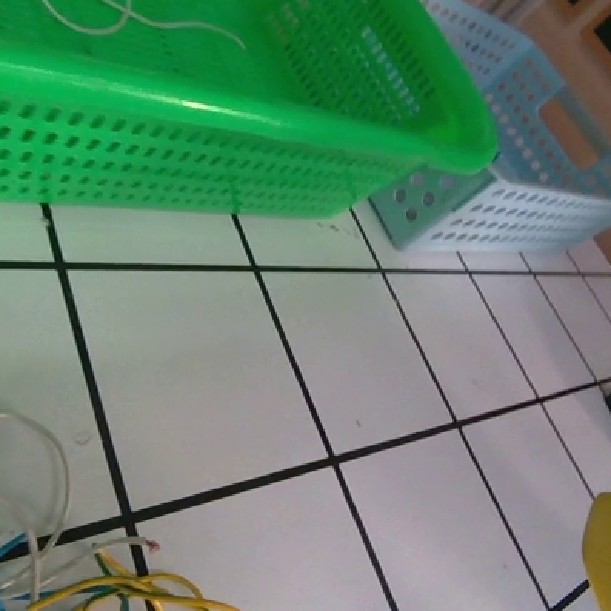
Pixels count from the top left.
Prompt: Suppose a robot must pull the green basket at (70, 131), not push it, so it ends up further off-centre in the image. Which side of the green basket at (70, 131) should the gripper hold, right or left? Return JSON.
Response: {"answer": "left"}

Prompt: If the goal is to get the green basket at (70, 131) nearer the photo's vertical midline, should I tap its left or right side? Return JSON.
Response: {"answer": "left"}

